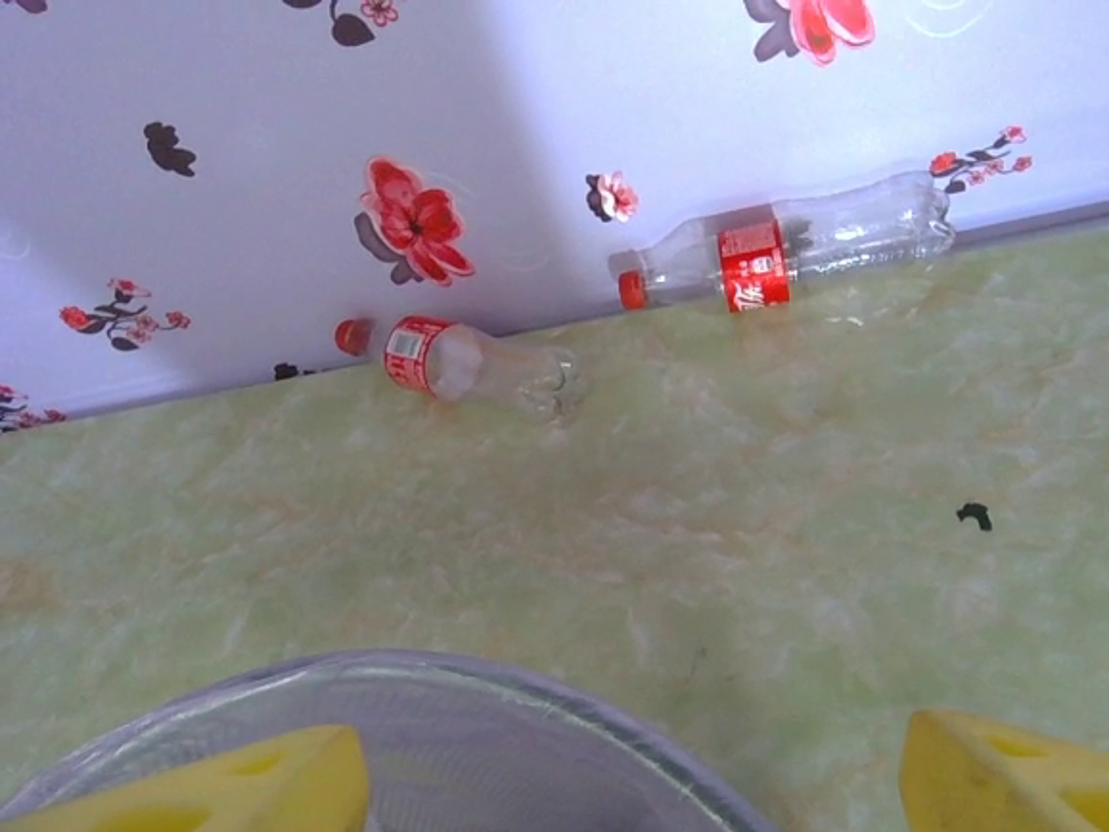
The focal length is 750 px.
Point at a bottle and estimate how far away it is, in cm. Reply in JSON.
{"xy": [759, 263], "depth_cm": 53.4}
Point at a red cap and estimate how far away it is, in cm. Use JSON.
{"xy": [633, 286], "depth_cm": 57.1}
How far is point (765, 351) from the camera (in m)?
0.559
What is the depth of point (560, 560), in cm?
51.0
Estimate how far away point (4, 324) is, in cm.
67.5
